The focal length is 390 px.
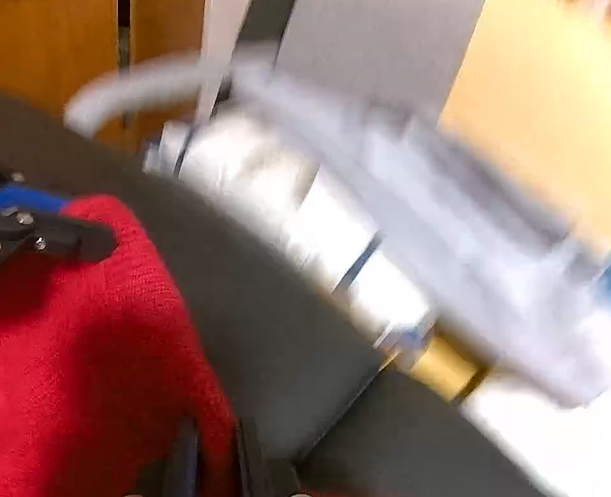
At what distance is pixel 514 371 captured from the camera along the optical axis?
16.92 inches

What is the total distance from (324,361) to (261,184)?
34.3 centimetres

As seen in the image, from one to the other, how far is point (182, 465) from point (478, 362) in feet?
1.618

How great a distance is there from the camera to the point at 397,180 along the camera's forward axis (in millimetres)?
517

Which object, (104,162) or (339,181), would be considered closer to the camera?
(104,162)

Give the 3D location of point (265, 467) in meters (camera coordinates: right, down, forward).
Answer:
(-0.008, 0.051, 0.081)

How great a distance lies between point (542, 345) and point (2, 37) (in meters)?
1.202

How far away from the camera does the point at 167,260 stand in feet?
0.835

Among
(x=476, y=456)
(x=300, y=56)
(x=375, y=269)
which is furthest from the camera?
(x=300, y=56)

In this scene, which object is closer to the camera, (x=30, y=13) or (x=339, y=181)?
(x=339, y=181)

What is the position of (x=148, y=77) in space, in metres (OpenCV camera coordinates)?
(-0.244, -0.300, 0.584)

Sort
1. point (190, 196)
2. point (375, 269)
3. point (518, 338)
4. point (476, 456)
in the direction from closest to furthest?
point (476, 456), point (190, 196), point (518, 338), point (375, 269)

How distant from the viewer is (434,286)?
1.513 ft

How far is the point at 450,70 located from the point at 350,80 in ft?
0.650

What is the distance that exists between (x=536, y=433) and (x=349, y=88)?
65.4 cm

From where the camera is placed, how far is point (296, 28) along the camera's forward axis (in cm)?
74.6

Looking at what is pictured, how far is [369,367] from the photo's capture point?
233 mm

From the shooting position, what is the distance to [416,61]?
0.640m

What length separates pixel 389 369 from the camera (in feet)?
0.774

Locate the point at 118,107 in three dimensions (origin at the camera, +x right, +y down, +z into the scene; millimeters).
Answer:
(-281, -237, 550)

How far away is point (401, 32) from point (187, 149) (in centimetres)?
44.8

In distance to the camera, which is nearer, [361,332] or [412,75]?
[361,332]

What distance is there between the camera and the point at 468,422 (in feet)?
0.720
